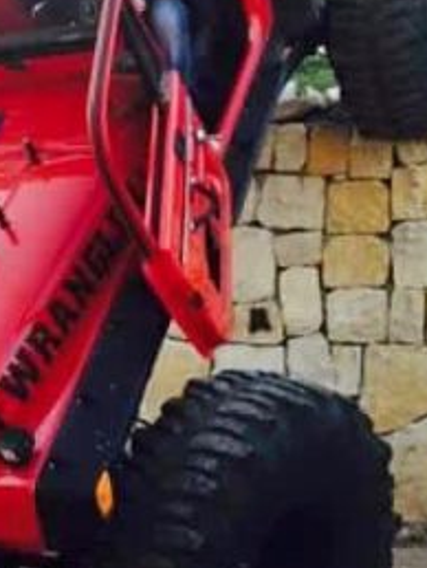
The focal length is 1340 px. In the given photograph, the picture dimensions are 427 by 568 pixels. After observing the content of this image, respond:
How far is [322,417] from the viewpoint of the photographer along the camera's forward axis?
4.09 metres

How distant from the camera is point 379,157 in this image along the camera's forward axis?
243 inches

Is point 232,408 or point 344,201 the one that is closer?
point 232,408

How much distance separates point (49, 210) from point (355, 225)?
7.86 feet

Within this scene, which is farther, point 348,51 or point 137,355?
point 348,51

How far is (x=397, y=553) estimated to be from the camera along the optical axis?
566 cm

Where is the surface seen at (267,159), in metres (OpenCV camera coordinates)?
(0.26, -0.60, 6.46)

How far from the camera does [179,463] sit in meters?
3.77

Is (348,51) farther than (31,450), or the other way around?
(348,51)

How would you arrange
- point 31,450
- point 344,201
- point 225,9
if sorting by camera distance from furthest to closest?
point 344,201, point 225,9, point 31,450

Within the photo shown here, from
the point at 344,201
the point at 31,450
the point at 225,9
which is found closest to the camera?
the point at 31,450

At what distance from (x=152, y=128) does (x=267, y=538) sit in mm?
1292

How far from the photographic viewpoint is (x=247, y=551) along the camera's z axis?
149 inches

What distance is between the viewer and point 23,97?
4650 millimetres

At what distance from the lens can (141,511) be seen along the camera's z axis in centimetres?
369

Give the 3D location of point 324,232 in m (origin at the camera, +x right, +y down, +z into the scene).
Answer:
(0.52, -0.24, 6.32)

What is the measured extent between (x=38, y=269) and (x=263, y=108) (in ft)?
5.39

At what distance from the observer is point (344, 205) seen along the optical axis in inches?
246

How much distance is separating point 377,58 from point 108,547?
2760 mm

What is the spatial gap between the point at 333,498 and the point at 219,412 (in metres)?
0.49

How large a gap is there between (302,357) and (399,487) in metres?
0.75

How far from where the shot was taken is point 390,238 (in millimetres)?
6135

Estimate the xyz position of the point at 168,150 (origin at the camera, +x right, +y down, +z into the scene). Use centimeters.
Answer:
(-13, -40, 403)
